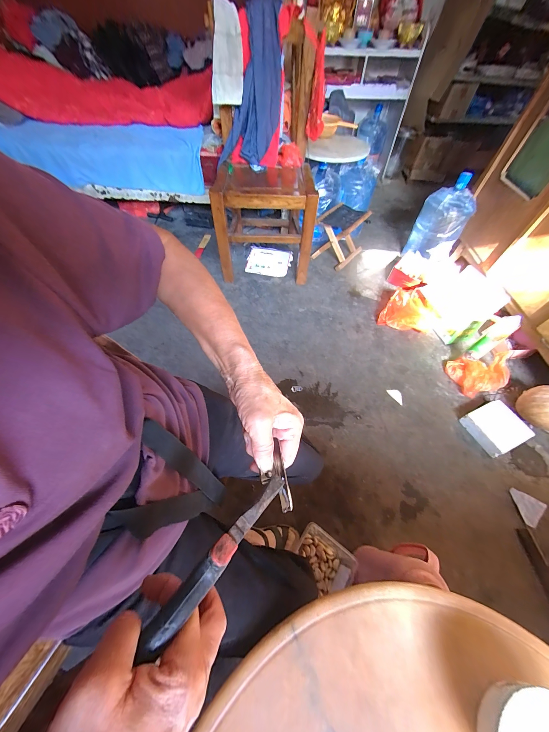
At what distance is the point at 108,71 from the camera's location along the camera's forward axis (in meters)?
1.403

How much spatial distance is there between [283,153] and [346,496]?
1564mm

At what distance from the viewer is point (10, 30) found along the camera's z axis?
125.9cm

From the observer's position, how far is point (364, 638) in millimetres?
295

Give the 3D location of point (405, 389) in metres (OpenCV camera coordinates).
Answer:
(0.575, 0.105, 1.046)

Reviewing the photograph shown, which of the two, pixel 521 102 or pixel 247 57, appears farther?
pixel 521 102

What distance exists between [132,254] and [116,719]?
0.308 meters

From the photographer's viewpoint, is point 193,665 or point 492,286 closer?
point 193,665

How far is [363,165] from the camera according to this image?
53.24 inches

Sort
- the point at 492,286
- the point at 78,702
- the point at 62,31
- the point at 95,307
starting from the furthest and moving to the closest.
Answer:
the point at 62,31, the point at 492,286, the point at 95,307, the point at 78,702

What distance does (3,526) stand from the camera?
0.469 ft

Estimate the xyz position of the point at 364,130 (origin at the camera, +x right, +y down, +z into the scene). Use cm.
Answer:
(74.5, -196.0, 199.0)

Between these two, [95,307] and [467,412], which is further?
[467,412]

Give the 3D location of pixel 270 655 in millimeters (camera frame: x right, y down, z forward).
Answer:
(-5, 345, 285)

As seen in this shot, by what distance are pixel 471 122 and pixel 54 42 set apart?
2.755 metres

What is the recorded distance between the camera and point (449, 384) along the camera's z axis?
107.0cm

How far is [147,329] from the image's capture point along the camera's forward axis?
1165 mm

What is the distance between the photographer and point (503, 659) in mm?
288

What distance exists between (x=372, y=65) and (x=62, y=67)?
6.359ft

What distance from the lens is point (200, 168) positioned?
1273 mm

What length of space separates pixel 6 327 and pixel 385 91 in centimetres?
254.5

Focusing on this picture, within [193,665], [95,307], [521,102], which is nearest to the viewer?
[193,665]

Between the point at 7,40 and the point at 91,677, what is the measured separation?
100.86 inches
